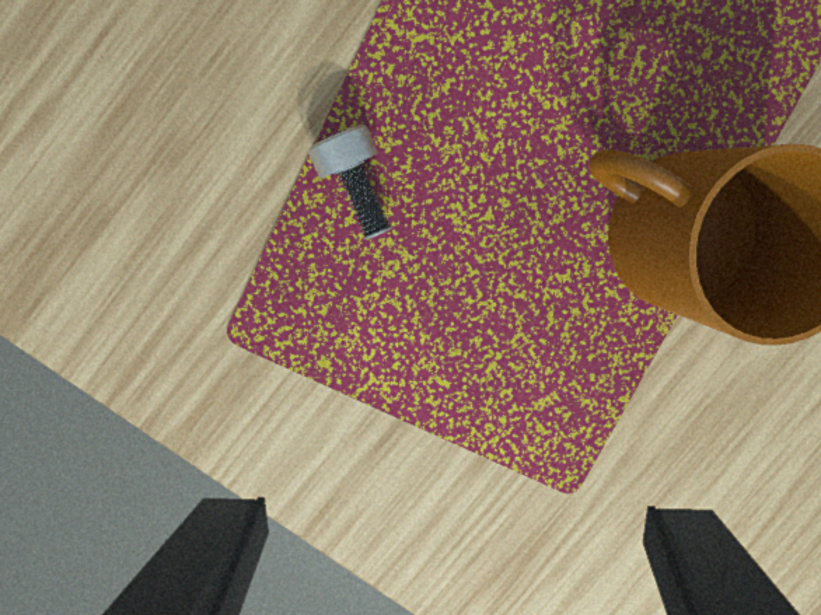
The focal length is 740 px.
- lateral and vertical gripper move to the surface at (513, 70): right by 0.03m and up by 0.03m
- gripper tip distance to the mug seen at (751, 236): 0.36m
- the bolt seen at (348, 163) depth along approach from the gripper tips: 0.26m
